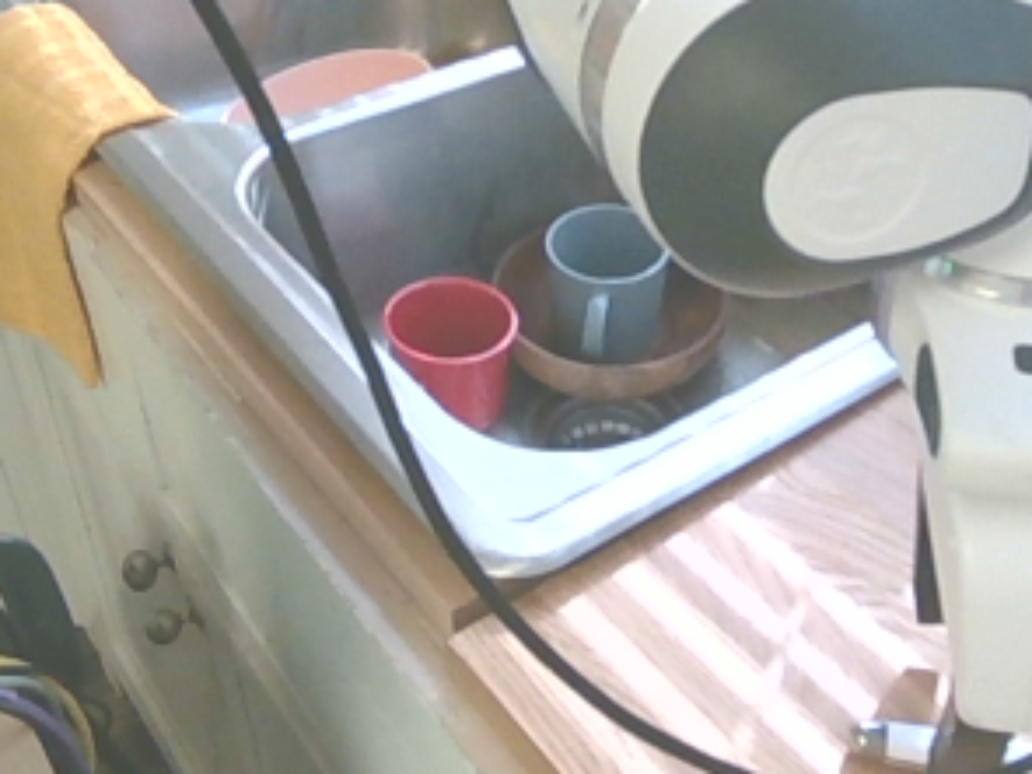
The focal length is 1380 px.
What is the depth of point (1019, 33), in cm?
32.6
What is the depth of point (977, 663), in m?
0.385
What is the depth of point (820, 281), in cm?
34.2
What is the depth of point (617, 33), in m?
0.350
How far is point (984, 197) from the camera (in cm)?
33.8
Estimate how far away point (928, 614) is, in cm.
56.4
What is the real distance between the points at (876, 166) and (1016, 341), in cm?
9.0
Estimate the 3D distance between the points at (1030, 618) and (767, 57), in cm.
17.5
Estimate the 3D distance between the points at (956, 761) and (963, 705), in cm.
9.4
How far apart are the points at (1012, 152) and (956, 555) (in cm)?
11.4
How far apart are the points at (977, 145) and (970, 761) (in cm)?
24.8
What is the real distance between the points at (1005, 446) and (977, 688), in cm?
7.5
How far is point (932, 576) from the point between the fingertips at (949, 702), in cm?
4.8
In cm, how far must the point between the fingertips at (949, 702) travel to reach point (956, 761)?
6.1
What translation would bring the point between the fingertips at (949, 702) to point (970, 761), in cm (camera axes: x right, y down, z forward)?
-0.9, 0.2, -6.0
